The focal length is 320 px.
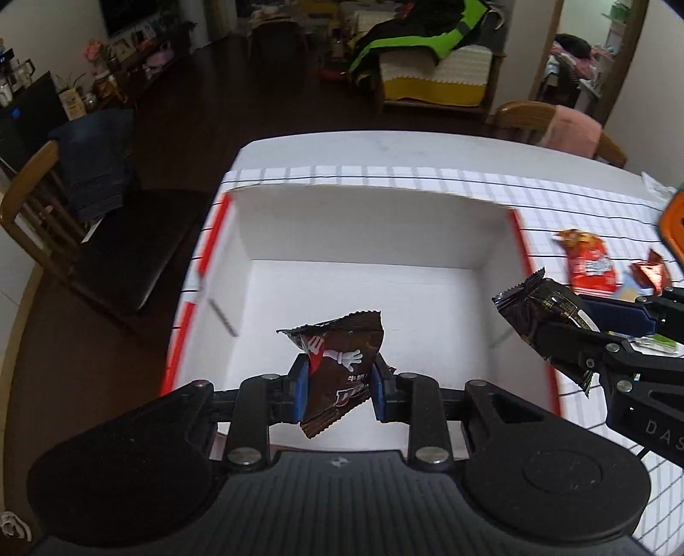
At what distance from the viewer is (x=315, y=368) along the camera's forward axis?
0.439 feet

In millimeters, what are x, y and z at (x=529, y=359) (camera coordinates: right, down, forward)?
(156, 59, 226)

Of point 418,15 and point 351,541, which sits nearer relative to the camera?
point 351,541

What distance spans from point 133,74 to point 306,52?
1.704 meters

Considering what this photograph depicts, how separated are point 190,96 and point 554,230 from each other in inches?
110.62

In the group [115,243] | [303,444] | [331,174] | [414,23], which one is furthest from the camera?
[414,23]

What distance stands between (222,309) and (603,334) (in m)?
0.287

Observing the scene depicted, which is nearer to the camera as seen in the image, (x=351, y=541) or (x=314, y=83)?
(x=351, y=541)

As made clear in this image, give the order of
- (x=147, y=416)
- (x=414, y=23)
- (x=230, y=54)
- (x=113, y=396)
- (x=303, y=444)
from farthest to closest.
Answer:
(x=230, y=54)
(x=414, y=23)
(x=113, y=396)
(x=303, y=444)
(x=147, y=416)

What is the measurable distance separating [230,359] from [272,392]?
0.225 m

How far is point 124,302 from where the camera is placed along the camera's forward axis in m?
0.691

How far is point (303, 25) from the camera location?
7.571 feet

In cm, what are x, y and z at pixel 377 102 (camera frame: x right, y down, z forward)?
(24.2, -114.4, 176.5)

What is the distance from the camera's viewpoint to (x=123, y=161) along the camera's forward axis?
81.0 cm

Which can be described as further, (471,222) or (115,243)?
(115,243)

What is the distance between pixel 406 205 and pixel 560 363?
0.199 m

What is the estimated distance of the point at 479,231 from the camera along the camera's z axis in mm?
304

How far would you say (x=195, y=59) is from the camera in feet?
9.160

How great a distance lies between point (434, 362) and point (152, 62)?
360.2 centimetres

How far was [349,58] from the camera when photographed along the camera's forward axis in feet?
6.681

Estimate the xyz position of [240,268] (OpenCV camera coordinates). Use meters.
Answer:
(-0.105, -0.019, 0.331)

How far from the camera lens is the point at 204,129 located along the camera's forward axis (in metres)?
1.818

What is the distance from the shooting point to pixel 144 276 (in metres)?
0.731
